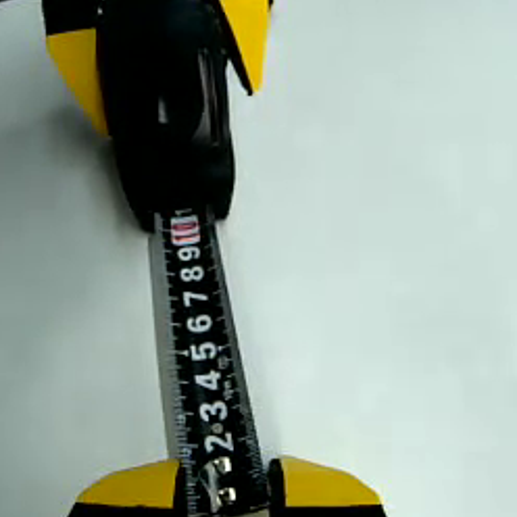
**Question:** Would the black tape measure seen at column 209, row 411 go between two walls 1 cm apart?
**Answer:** nope

